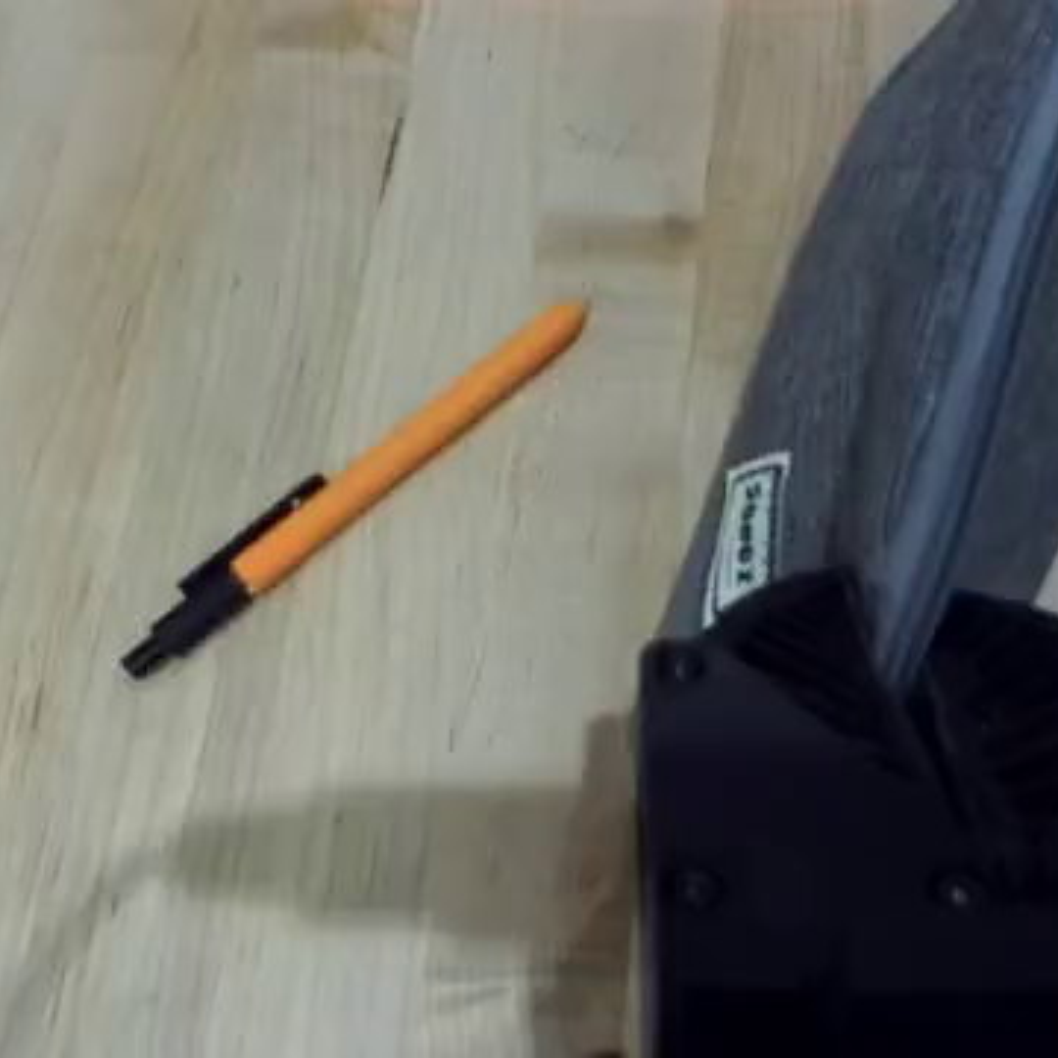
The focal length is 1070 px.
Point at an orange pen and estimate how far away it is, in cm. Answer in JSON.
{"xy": [324, 504], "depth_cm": 26.4}
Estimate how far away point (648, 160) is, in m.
0.311
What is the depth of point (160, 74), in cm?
31.4
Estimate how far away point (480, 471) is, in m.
0.278
